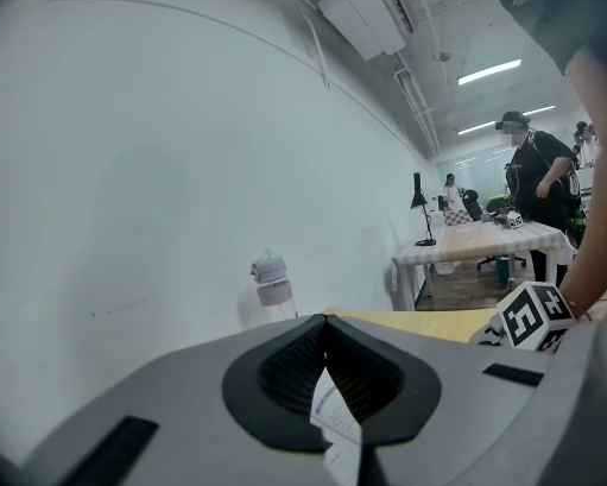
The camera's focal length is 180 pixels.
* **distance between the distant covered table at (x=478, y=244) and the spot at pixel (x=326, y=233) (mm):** 909
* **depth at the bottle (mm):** 417
